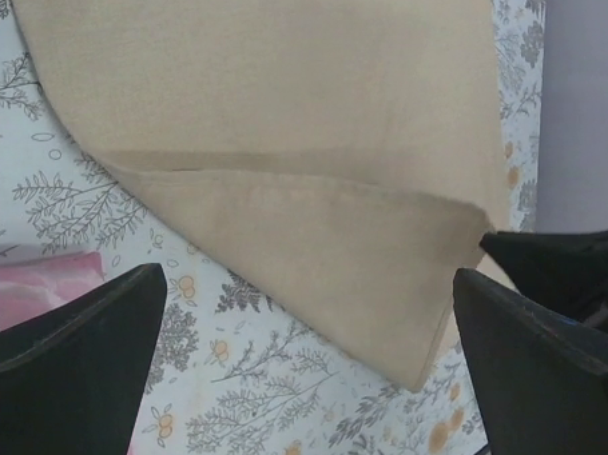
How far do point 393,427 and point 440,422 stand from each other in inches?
3.65

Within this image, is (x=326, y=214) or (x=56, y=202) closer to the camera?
(x=56, y=202)

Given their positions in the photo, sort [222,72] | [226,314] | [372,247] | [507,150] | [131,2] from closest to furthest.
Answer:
[131,2] < [222,72] < [226,314] < [372,247] < [507,150]

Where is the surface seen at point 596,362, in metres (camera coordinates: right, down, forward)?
(0.045, 0.021, 0.080)

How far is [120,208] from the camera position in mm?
321

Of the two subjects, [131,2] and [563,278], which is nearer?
[131,2]

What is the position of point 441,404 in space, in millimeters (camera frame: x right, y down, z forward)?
(161, 207, 611)

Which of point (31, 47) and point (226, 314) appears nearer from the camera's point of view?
point (31, 47)

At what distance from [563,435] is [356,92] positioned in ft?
1.28

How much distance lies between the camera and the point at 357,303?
1.452 ft

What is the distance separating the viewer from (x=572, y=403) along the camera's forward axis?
0.08m

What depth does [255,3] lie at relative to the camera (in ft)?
1.20

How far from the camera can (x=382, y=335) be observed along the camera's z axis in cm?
46.5

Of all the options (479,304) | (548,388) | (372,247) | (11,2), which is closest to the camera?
(548,388)

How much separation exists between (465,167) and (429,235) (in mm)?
198

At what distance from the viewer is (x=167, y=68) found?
0.33m

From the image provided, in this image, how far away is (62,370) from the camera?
0.09 meters

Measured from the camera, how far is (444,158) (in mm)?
549

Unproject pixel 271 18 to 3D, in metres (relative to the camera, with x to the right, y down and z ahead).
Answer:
(-0.023, -0.153, 0.377)

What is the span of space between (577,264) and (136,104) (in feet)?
1.00

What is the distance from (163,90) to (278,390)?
0.824ft

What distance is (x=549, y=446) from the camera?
90 mm

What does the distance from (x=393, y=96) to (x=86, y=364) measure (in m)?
0.43
